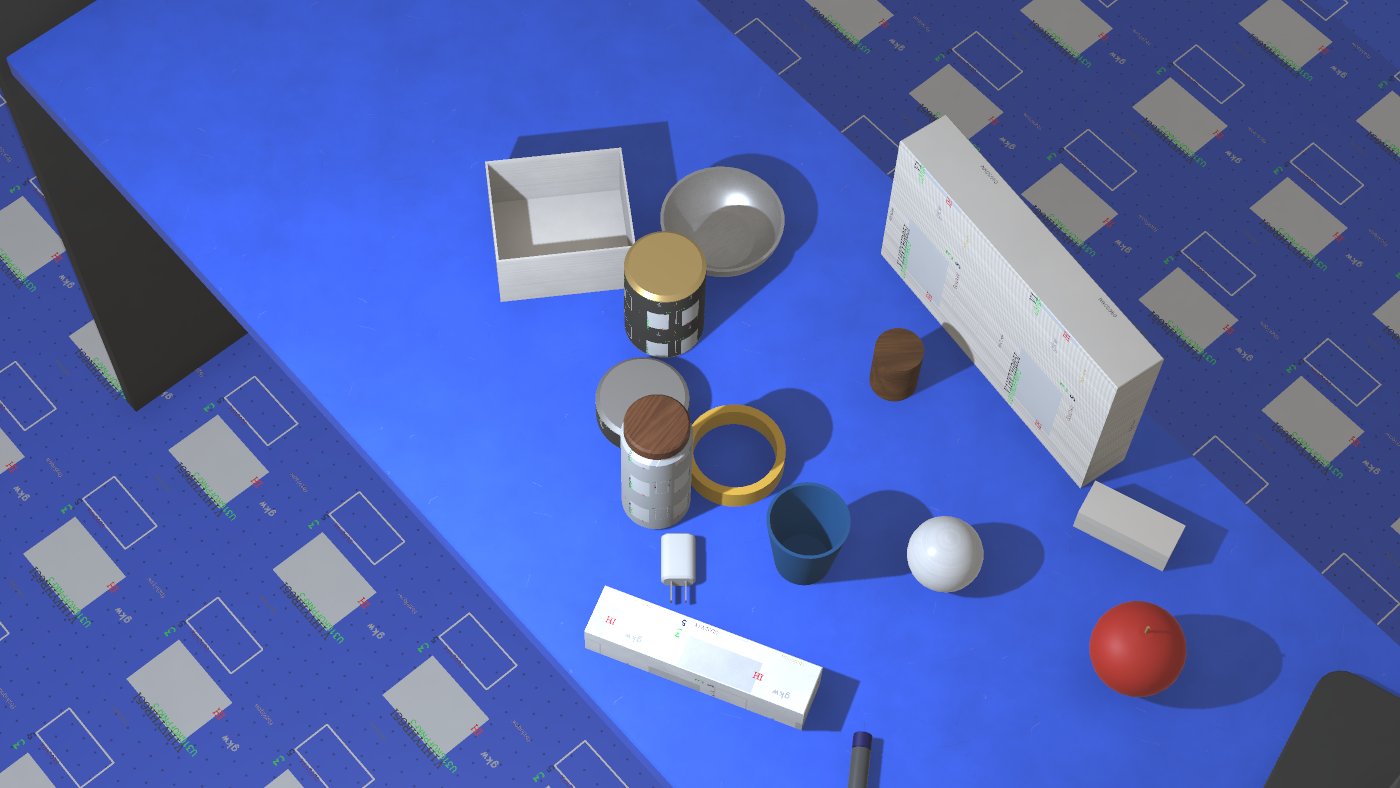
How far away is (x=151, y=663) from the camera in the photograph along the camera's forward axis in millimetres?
2855

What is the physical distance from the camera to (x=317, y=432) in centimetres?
300.6

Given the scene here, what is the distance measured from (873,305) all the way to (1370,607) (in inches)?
39.33

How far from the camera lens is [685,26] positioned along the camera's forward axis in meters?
2.401

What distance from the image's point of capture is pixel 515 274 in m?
2.206

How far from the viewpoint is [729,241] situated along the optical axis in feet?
7.475

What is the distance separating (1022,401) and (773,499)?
26.8cm

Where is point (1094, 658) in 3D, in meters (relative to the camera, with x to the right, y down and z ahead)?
(0.336, 0.225, 2.044)

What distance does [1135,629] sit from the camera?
202.3cm

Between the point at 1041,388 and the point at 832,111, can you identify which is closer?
the point at 1041,388

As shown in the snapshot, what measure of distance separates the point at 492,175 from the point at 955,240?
44.7cm

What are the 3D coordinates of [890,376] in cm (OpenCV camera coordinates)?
(17.2, -1.6, 216.6)

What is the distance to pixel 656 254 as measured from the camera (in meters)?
2.146

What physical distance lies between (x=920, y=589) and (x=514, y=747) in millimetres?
847

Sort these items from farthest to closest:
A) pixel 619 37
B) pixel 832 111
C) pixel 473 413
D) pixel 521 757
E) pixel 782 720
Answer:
1. pixel 832 111
2. pixel 521 757
3. pixel 619 37
4. pixel 473 413
5. pixel 782 720

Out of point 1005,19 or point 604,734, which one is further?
point 1005,19

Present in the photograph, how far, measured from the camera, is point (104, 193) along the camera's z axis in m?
2.639
